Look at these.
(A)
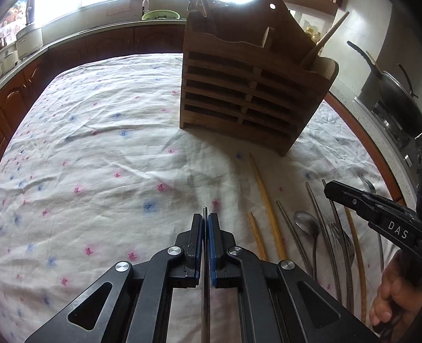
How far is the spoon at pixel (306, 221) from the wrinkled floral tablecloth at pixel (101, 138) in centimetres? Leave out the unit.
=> 25
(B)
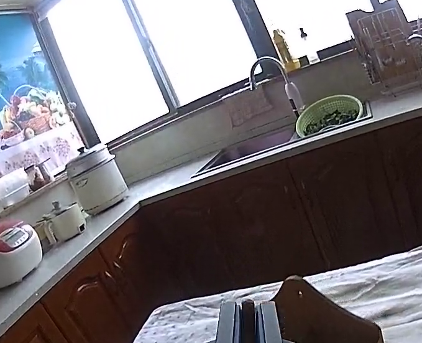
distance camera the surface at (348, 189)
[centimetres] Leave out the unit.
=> 139
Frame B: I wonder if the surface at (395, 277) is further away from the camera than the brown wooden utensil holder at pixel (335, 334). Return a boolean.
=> true
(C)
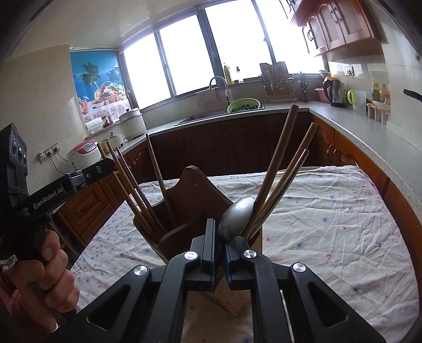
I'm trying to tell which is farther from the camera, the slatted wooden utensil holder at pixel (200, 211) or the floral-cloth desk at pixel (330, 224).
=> floral-cloth desk
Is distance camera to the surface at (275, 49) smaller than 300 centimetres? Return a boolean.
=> true
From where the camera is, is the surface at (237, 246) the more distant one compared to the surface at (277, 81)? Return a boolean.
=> false
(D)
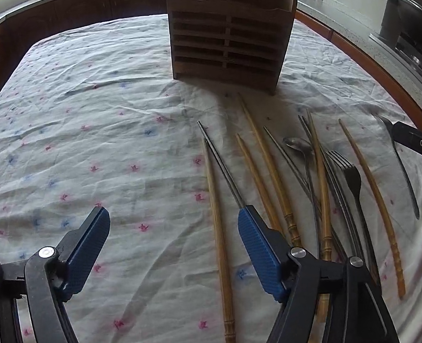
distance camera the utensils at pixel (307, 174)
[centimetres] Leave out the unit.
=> 20
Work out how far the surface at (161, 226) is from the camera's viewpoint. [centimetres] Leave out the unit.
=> 16
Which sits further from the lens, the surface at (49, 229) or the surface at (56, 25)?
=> surface at (56, 25)
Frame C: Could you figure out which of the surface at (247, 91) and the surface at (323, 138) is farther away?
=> surface at (247, 91)
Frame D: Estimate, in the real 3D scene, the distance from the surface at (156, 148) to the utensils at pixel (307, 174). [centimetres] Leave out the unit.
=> 15
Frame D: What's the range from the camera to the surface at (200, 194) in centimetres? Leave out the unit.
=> 18
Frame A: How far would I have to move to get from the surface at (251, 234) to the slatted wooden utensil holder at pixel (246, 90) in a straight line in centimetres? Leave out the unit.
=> 13
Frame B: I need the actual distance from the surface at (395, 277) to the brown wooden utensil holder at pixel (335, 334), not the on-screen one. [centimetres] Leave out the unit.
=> 28
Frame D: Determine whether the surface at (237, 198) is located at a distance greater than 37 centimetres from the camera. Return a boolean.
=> false
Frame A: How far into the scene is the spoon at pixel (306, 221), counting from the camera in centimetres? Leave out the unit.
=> 16
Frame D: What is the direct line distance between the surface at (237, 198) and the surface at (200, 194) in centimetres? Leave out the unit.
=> 3
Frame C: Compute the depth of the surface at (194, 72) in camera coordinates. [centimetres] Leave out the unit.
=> 169
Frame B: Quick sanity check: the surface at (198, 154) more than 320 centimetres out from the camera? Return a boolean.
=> false
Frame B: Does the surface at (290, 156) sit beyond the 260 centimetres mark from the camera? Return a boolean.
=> false
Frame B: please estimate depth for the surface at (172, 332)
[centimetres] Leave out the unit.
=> 65
